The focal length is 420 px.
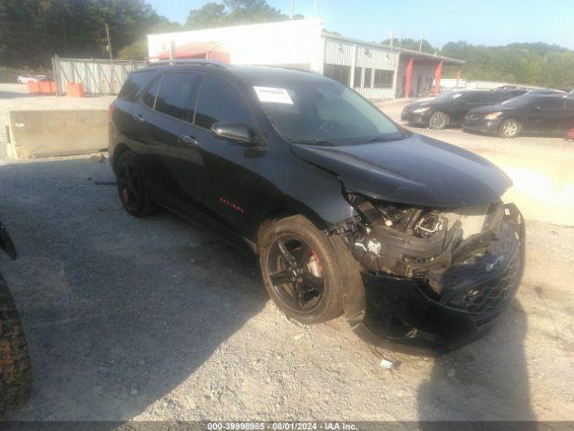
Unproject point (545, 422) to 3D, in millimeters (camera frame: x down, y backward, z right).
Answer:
(1142, -2307, 1427)

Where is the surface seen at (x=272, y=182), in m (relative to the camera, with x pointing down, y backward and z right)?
(-0.23, -2.99, -0.10)

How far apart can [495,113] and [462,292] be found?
44.2ft

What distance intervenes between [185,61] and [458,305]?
3668 millimetres

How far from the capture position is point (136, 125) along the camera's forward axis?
181 inches

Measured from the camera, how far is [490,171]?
10.3ft

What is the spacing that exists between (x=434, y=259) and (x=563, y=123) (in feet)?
46.8

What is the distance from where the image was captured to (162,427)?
218 cm

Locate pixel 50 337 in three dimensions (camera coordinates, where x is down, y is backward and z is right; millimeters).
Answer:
(822, -2795, -1590)

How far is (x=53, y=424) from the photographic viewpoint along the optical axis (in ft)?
7.06

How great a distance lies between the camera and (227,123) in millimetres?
3179

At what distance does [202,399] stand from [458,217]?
6.54 ft

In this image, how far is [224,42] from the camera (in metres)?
30.0

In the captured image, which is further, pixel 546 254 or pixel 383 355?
pixel 546 254

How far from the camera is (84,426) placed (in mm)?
2150

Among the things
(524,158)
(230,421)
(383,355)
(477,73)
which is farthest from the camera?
(477,73)

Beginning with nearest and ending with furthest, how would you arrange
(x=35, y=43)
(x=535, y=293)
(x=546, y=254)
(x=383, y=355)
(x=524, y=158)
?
(x=383, y=355)
(x=535, y=293)
(x=546, y=254)
(x=524, y=158)
(x=35, y=43)

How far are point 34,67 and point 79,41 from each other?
720 centimetres

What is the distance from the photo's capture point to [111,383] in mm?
2447

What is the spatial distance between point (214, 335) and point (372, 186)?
4.96 ft

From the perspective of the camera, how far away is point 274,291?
3.20 metres

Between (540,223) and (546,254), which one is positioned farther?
(540,223)

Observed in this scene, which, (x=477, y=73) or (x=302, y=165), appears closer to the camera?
(x=302, y=165)
